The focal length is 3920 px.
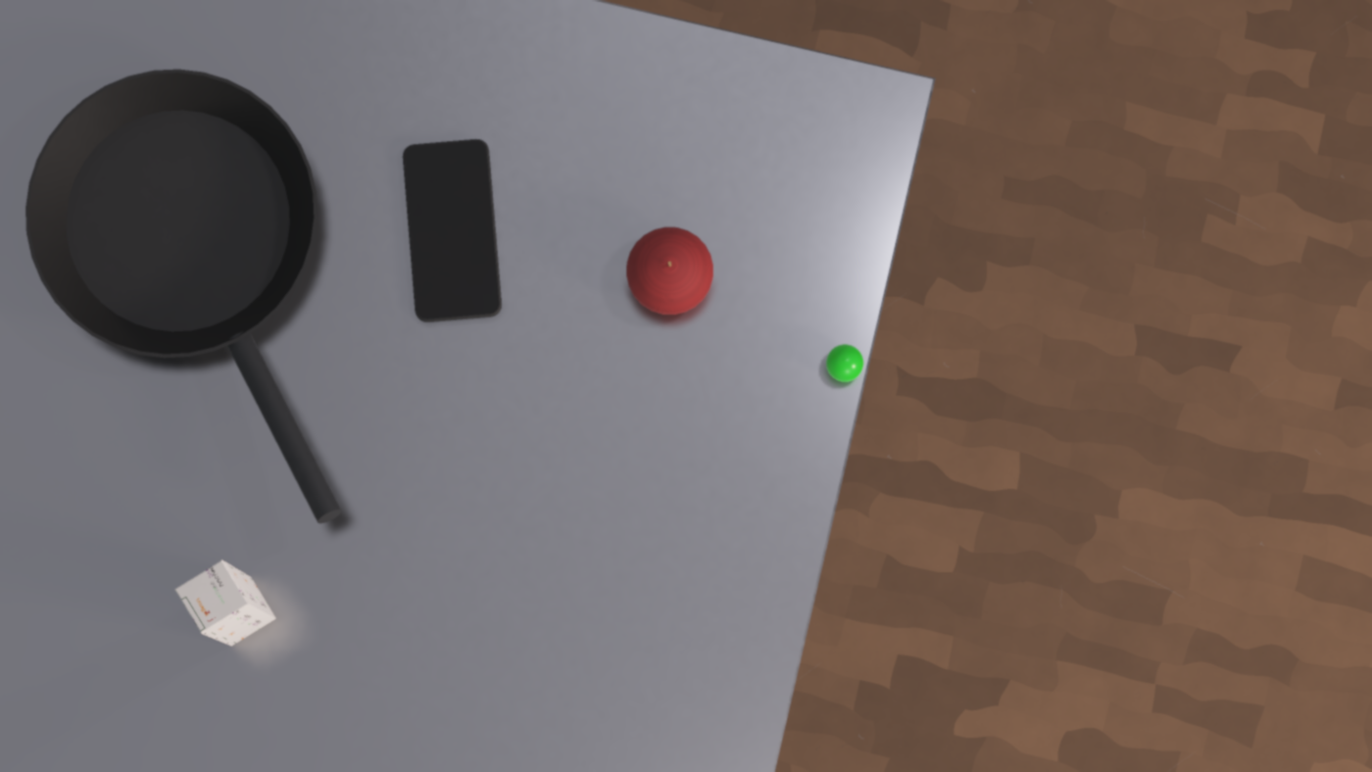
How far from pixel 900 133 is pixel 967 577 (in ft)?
2.455

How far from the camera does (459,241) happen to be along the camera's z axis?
3.252 m

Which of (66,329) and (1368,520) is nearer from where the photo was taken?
(66,329)

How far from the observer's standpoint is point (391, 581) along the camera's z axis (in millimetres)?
3229

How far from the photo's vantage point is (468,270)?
3250mm

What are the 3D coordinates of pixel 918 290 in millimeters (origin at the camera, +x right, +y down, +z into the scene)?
(233, -96, 3928)

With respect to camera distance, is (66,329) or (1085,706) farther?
(1085,706)

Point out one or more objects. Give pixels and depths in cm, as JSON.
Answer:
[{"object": "pan", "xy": [179, 229], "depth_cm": 325.7}, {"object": "box", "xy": [224, 603], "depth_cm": 301.8}]

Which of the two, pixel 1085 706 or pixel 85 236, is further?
pixel 1085 706

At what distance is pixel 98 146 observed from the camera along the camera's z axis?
3.265 meters

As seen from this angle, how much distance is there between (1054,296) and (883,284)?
0.701 meters

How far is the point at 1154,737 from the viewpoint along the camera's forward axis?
12.725 feet

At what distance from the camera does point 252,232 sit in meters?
3.257

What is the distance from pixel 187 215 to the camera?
325.8 cm

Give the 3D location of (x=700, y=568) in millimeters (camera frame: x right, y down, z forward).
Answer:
(12, 151, 3231)

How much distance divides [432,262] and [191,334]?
20.8 centimetres

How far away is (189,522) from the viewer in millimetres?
3234

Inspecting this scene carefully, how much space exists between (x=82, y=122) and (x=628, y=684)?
647mm
